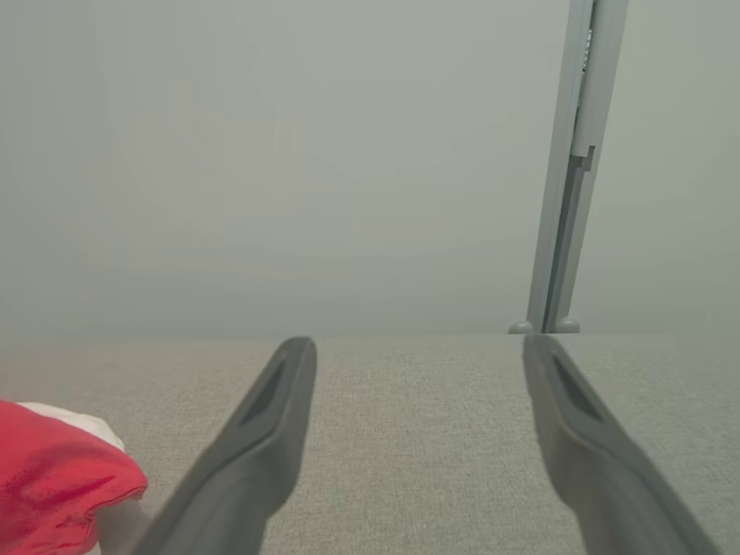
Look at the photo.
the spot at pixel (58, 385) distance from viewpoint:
395 millimetres
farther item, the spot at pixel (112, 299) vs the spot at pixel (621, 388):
The spot at pixel (112, 299)
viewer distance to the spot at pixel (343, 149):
636 millimetres
